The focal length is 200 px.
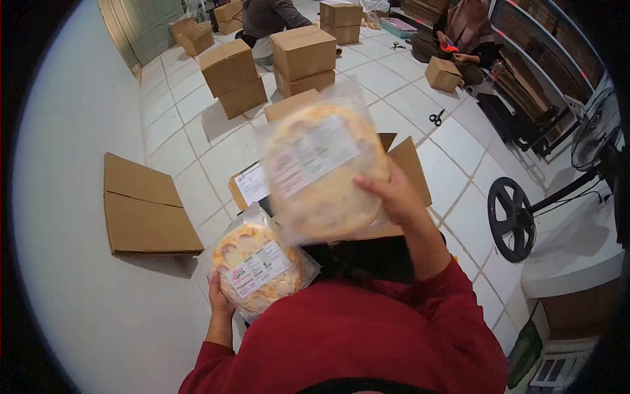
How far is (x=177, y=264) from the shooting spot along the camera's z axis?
1.899 ft

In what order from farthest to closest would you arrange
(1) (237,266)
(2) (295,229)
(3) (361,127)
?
(1) (237,266) > (2) (295,229) > (3) (361,127)

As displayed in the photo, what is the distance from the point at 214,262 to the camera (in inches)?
15.75

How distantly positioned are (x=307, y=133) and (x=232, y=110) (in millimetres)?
748

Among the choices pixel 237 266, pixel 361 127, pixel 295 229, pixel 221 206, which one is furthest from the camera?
pixel 221 206

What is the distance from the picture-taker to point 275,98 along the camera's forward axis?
36.46 inches

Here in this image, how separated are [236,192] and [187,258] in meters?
0.321

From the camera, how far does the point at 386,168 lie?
0.262 meters

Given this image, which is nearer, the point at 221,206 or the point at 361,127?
the point at 361,127

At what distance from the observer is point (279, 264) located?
0.411 metres

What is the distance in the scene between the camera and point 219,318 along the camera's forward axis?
348 millimetres

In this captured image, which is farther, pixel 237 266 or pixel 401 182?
pixel 237 266

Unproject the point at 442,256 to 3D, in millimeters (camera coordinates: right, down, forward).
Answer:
(184, 90, 261)

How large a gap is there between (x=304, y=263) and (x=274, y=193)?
0.588 feet

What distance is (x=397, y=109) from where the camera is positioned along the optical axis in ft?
2.986

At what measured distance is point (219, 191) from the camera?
28.94 inches

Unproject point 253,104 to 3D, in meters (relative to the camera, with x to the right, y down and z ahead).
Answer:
(-0.339, -0.459, 0.882)

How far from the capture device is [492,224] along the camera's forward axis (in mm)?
681

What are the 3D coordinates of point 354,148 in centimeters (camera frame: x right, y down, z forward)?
(4.4, -6.6, 26.7)

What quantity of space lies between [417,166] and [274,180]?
38.5 cm

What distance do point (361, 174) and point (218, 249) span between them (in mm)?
349

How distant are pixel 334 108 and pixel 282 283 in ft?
1.176

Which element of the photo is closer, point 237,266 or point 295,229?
point 295,229
